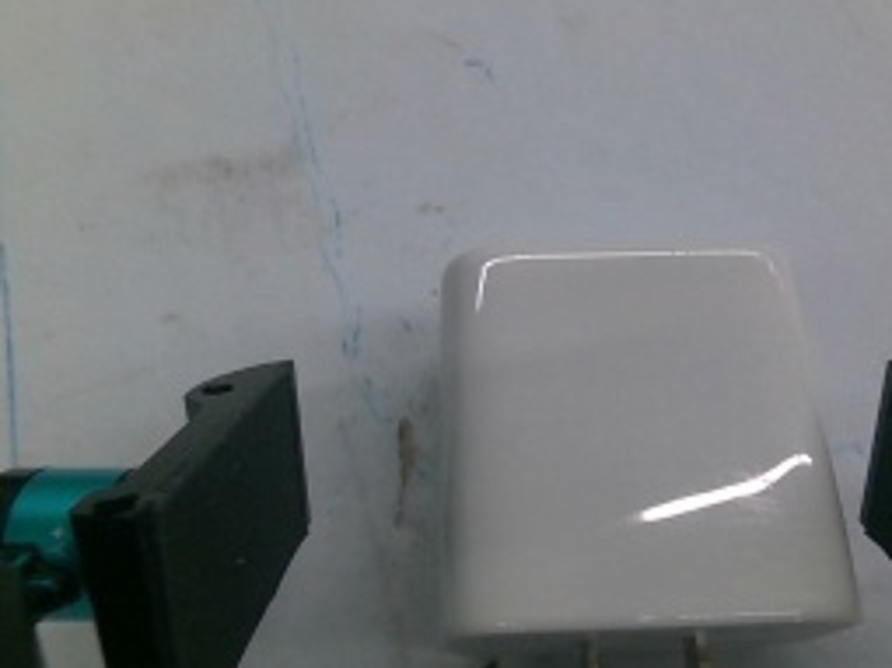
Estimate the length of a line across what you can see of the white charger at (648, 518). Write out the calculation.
Real size: about 4.4 cm
Endpoints: (448, 521), (836, 516)
Size in the image = sqrt((836 - 448)^2 + (521 - 516)^2) = 388 px
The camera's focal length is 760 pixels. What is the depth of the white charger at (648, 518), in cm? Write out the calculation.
Depth = focal length * real size / size in the image = 760 * 4.4 / 388 = 8.6 cm
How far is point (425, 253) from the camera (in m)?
0.132
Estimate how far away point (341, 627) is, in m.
0.106
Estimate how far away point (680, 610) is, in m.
0.081
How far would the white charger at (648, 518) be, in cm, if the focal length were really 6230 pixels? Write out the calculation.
Depth = focal length * real size / size in the image = 6230 * 4.4 / 388 = 70.6 cm
